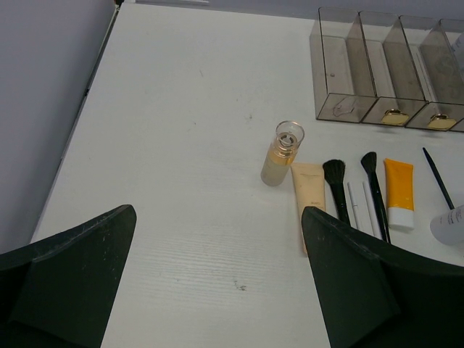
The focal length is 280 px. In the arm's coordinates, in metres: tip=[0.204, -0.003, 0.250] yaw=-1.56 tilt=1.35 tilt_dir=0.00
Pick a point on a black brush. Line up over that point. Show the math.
Black brush: pixel (334, 167)
Going straight down, the gripper lands at: (216, 277)
Gap right in the image ≈ 0.177 m
Gap up in the image ≈ 0.162 m
Image right, in the arm's axes = (cos(yaw), sin(yaw)) = (cos(-1.56), sin(-1.56)) = (0.011, -1.000)
Image up, in the arm's axes = (-sin(yaw), cos(yaw)) = (1.000, 0.011)
Move = gap right × image right + gap up × image up = 0.177 × (0.011, -1.000) + 0.162 × (1.000, 0.011) = (0.164, -0.175) m
Target = tip + move = (0.204, -0.003) + (0.164, -0.175) = (0.368, -0.178) m
Distance to move = √(0.164² + (-0.175)²) = 0.240 m
Lined up already (within 0.02 m)? 0.240 ≥ 0.02, so no
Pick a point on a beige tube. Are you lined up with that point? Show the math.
Beige tube: pixel (308, 175)
Going straight down, the gripper lands at: (216, 277)
Gap right in the image ≈ 0.135 m
Gap up in the image ≈ 0.146 m
Image right, in the arm's axes = (cos(yaw), sin(yaw)) = (cos(-1.56), sin(-1.56)) = (0.011, -1.000)
Image up, in the arm's axes = (-sin(yaw), cos(yaw)) = (1.000, 0.011)
Move = gap right × image right + gap up × image up = 0.135 × (0.011, -1.000) + 0.146 × (1.000, 0.011) = (0.147, -0.133) m
Target = tip + move = (0.204, -0.003) + (0.147, -0.133) = (0.351, -0.136) m
Distance to move = √(0.147² + (-0.133)²) = 0.198 m
Lined up (within 0.02 m)? 0.198 ≥ 0.02, so no
